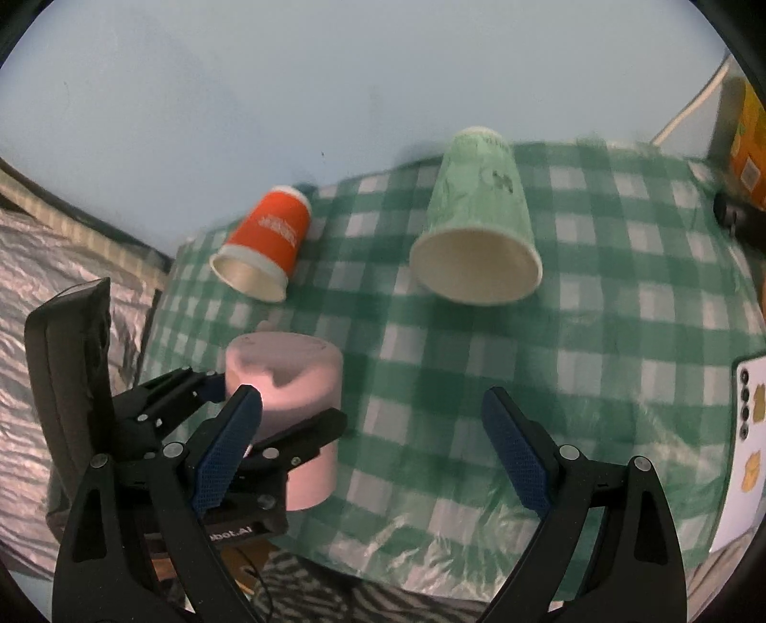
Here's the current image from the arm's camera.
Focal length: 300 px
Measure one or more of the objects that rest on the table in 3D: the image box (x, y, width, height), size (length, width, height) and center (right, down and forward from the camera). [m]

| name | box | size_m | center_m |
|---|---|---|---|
| green paper cup | [410, 127, 132, 178] | [0.129, 0.079, 0.083] | [0.080, -0.073, 0.190] |

